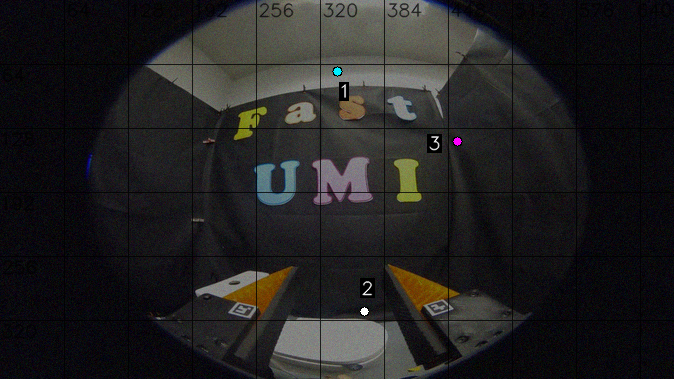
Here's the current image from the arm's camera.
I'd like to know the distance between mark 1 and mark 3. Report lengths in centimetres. about 127.9 centimetres
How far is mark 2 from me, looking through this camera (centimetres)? about 82.4 centimetres
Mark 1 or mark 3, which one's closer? mark 3
